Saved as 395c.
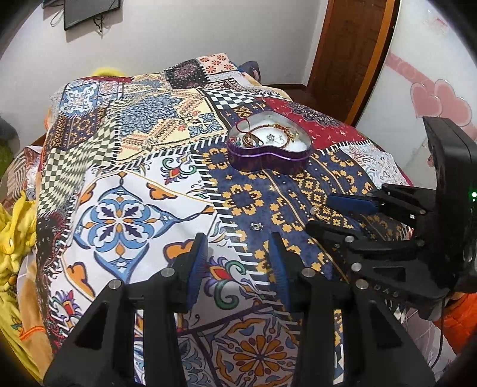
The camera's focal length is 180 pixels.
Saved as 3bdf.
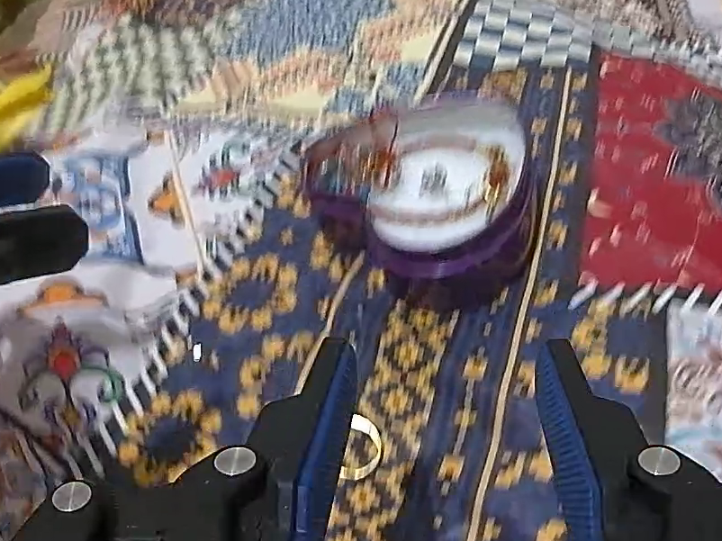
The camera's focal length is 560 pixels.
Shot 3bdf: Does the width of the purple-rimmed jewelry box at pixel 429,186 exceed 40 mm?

Yes

